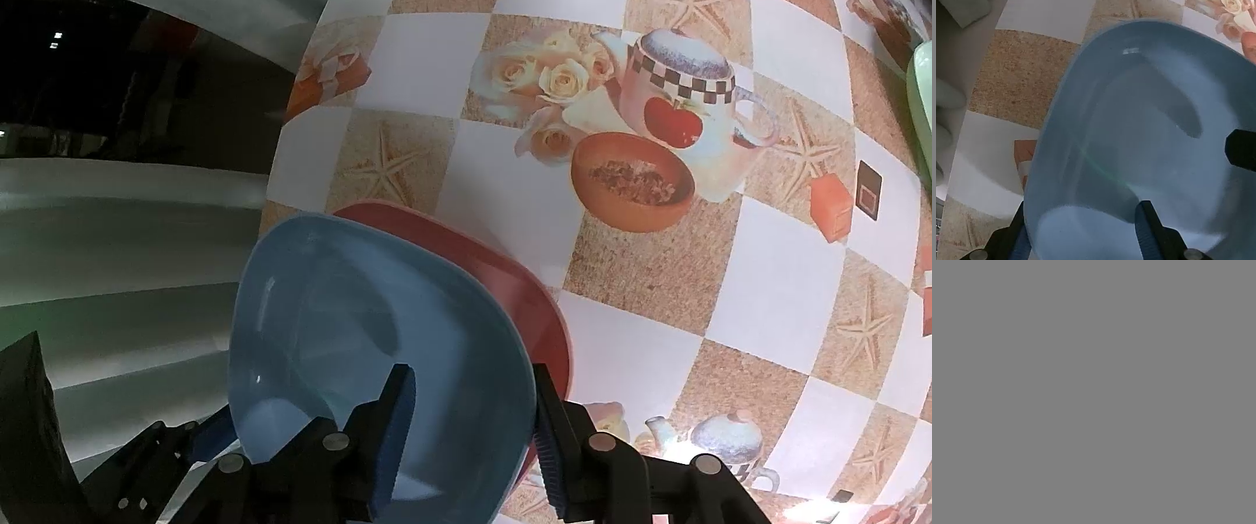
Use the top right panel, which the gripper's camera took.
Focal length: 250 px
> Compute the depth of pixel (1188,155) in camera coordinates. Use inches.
Approximately 5.3 inches
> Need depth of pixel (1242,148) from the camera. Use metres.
Approximately 0.106 metres
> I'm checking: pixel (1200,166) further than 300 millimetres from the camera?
No
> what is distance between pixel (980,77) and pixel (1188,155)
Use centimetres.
Approximately 14.1 centimetres
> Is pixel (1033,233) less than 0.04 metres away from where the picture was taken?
No
